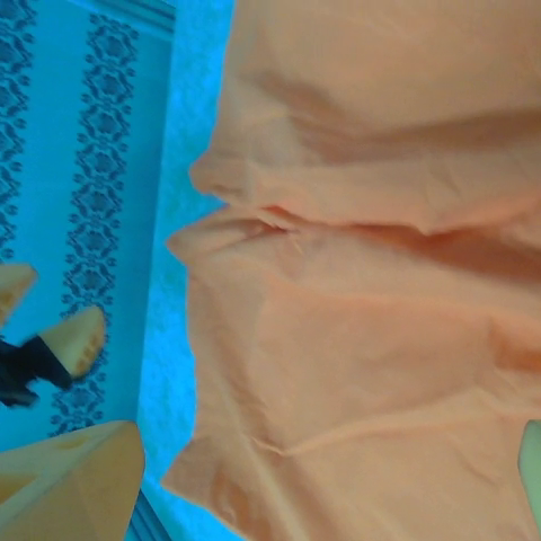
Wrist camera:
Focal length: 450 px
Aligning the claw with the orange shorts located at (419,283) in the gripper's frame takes 4.7 cm right and 3.1 cm down.
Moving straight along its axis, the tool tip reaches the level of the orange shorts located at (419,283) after 13.6 cm.
